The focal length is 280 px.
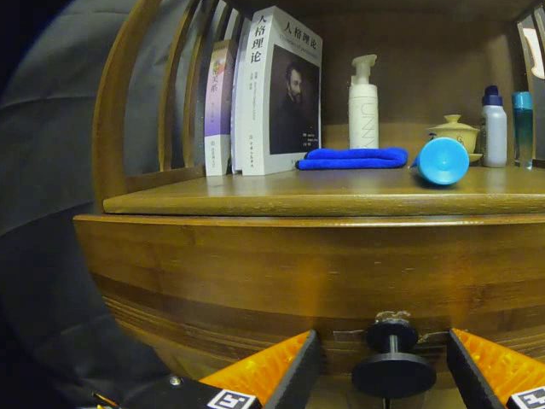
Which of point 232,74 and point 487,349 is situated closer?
point 487,349

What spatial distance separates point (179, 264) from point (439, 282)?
159 millimetres

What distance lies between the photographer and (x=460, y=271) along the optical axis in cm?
11.0

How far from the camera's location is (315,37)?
387 millimetres

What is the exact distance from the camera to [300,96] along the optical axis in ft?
1.229

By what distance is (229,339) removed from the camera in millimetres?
176

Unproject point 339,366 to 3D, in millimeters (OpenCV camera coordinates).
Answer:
(32, 117, 146)

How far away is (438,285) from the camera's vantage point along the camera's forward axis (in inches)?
4.54

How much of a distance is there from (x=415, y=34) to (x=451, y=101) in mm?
169

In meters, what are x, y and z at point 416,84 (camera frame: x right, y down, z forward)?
(0.227, -0.248, 0.397)

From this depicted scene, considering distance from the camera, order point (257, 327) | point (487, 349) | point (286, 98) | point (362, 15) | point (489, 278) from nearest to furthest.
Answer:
point (487, 349) < point (489, 278) < point (257, 327) < point (286, 98) < point (362, 15)

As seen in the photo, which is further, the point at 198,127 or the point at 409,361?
the point at 198,127

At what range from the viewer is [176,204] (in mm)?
194

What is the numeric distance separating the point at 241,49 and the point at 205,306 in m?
0.349

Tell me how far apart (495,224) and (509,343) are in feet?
0.307

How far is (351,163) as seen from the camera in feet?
1.048

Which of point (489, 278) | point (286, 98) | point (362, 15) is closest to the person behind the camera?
point (489, 278)

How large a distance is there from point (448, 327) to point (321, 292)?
0.075 meters

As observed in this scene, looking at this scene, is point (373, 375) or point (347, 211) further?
point (347, 211)

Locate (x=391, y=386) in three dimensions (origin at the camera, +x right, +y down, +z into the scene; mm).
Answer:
(46, 99, 96)

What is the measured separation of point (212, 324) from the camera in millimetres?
179

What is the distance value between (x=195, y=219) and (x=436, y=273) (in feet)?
0.478

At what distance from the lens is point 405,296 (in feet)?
0.404
